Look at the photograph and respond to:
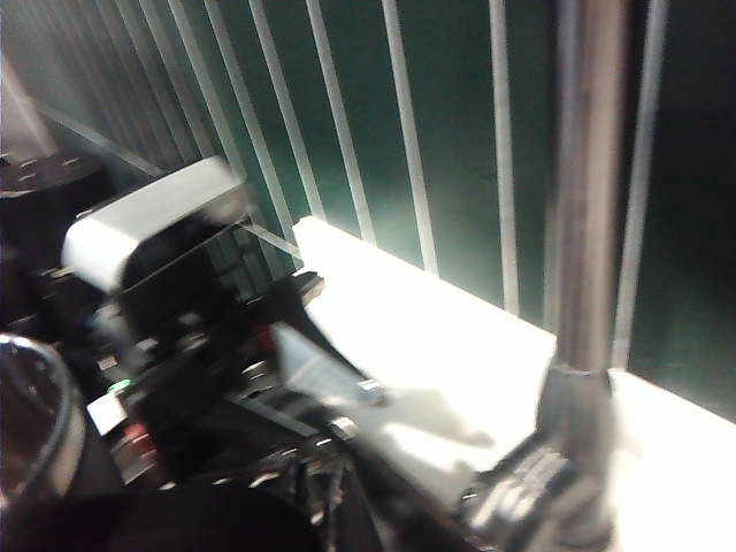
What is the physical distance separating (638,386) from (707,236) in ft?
0.373

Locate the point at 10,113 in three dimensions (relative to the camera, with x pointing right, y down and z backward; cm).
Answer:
(-88.6, -39.3, -127.5)

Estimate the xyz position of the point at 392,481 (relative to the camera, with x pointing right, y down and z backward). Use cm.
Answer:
(1.2, 13.9, -35.1)

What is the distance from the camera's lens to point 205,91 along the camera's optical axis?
56.6 centimetres

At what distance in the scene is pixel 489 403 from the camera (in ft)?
1.282

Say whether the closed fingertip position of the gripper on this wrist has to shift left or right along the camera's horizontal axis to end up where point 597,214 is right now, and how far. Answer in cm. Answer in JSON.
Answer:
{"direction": "right", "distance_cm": 8.3}

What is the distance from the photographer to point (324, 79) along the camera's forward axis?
0.401 meters

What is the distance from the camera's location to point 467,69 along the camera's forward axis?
0.294 metres

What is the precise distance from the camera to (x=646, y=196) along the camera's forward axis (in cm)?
24.8

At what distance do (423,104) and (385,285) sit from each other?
0.185 meters

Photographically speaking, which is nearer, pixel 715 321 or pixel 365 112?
pixel 715 321

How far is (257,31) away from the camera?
0.437 m

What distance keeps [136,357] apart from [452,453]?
221mm

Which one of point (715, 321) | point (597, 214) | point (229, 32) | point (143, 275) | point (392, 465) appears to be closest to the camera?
point (597, 214)

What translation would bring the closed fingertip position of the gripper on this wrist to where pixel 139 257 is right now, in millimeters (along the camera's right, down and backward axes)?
(-81, -44, -105)

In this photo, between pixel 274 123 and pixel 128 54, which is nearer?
pixel 274 123

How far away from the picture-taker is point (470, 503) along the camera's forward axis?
23.7cm

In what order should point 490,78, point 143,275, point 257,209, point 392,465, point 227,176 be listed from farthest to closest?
point 257,209, point 392,465, point 490,78, point 227,176, point 143,275

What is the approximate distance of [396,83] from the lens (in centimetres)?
34.3

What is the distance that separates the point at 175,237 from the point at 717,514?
326 mm

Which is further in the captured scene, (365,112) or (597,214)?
(365,112)

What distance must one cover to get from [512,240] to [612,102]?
0.183 meters

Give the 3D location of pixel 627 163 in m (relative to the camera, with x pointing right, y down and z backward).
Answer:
(0.080, -0.035, -0.167)

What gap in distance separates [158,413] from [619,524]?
263mm

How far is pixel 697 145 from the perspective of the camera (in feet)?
0.721

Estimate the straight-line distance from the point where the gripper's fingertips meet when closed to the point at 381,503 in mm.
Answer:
265

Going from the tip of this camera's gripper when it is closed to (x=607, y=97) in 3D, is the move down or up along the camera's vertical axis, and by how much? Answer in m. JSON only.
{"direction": "up", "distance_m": 0.089}
